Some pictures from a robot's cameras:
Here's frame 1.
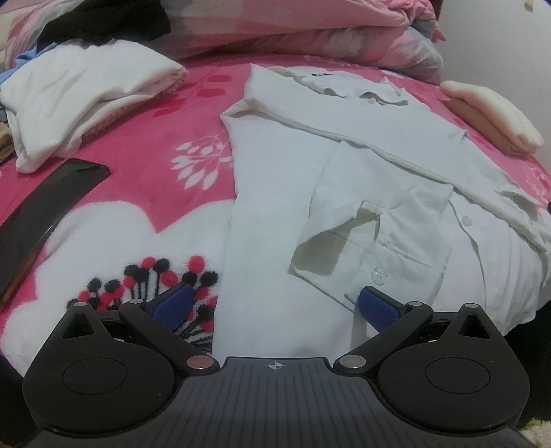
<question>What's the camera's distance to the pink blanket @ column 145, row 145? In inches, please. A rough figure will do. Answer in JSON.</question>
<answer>{"result_in": 10}</answer>
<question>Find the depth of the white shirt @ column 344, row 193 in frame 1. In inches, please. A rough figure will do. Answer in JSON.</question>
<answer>{"result_in": 8}</answer>
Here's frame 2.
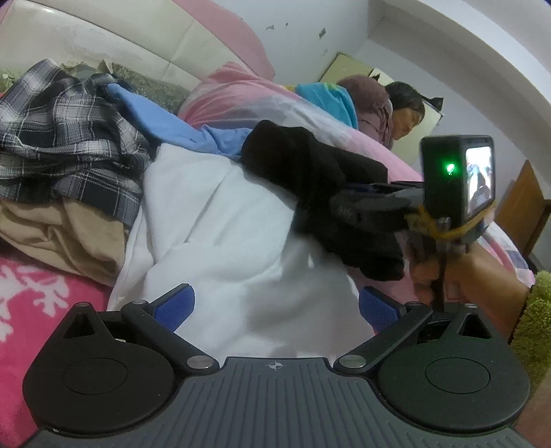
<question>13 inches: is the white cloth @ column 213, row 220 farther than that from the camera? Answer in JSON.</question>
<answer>{"result": false}</answer>
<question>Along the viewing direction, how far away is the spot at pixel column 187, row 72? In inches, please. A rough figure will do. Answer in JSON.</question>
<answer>{"result_in": 31}</answer>
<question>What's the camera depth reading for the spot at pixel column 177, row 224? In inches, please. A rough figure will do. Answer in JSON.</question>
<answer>{"result_in": 8}</answer>
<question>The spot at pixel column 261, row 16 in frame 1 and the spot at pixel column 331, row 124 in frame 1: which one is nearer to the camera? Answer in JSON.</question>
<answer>{"result": "spot at pixel column 331, row 124 in frame 1"}</answer>
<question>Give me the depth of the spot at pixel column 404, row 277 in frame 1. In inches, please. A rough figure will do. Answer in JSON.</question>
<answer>{"result_in": 6}</answer>
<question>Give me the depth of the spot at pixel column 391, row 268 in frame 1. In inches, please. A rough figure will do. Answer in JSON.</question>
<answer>{"result_in": 6}</answer>
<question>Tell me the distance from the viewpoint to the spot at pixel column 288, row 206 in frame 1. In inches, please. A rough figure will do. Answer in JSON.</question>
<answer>{"result_in": 8}</answer>
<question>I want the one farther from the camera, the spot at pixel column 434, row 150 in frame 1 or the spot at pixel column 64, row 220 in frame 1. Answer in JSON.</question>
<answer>{"result": "spot at pixel column 434, row 150 in frame 1"}</answer>
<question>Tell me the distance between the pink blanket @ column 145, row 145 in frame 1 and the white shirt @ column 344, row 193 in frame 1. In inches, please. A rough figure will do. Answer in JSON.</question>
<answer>{"result_in": 8}</answer>
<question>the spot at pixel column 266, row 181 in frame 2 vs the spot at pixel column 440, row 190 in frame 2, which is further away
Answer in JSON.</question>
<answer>{"result": "spot at pixel column 266, row 181 in frame 2"}</answer>
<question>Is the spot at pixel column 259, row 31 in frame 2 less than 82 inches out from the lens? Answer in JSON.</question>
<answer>{"result": true}</answer>
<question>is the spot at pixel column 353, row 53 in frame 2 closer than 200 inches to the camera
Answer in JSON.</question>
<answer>{"result": true}</answer>
